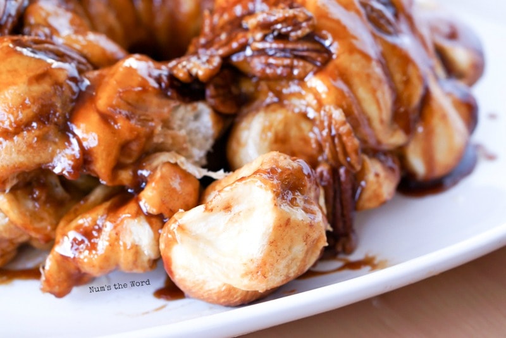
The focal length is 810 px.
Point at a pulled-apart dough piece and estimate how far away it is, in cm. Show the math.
Pixel: (247, 233)
Edges: (175, 282), (317, 185)
Size in pixels = sqrt((317 - 175)^2 + (282 - 185)^2) = 172 px
True size: about 5.0 cm
Distance = focal length * true size / size in pixels = 810 * 5.0 / 172 = 23.5 cm
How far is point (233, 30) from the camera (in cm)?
28.8
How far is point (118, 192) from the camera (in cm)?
26.6
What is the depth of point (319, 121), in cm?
27.3
